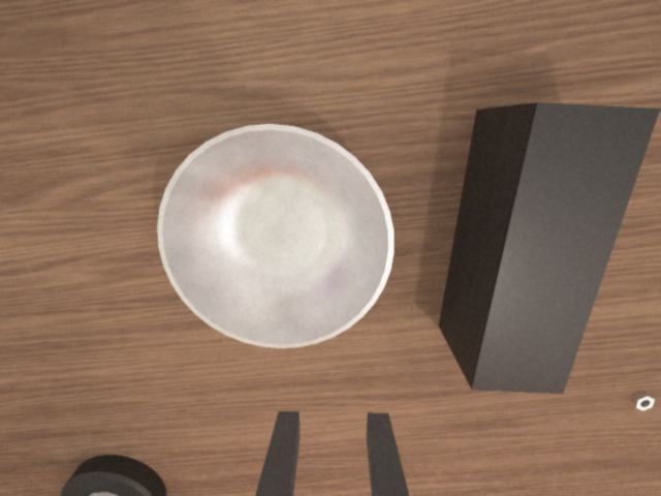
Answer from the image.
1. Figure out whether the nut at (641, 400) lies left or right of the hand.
right
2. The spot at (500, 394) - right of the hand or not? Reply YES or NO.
YES
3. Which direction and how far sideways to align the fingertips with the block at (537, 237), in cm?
right: 10.3 cm
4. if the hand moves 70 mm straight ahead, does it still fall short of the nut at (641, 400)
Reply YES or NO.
YES
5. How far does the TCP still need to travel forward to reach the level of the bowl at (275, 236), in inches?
5.7 in
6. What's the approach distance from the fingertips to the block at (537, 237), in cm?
8.0 cm
